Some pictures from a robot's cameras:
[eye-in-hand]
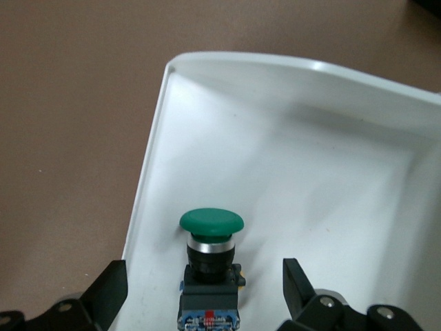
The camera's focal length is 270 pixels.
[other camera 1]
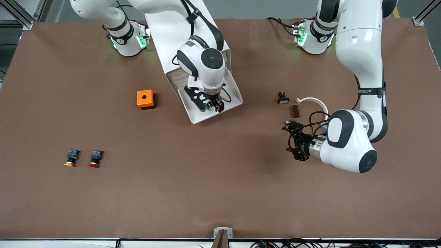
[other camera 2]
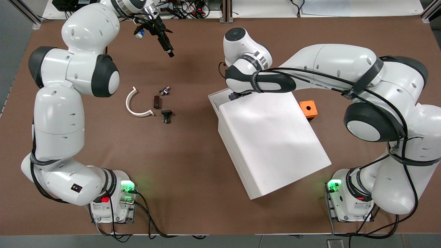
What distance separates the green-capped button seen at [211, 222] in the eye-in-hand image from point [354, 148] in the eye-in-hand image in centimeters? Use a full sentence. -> In the real scene, the green-capped button seen at [211, 222] in the eye-in-hand image and point [354, 148] in the eye-in-hand image are separated by 11.9 cm, point to point.
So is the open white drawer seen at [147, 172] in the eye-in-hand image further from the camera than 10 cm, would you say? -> Yes.
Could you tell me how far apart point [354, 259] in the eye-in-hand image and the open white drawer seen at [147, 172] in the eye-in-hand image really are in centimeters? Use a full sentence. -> The actual distance between point [354, 259] in the eye-in-hand image and the open white drawer seen at [147, 172] in the eye-in-hand image is close to 16.6 cm.
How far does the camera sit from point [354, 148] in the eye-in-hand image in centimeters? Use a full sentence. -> Point [354, 148] in the eye-in-hand image sits 19.5 cm from the camera.
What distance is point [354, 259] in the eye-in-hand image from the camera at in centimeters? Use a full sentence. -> The distance from the camera to point [354, 259] in the eye-in-hand image is 20.1 cm.
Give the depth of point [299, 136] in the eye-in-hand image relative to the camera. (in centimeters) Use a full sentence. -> The distance between the camera and point [299, 136] in the eye-in-hand image comes out to 19.0 cm.
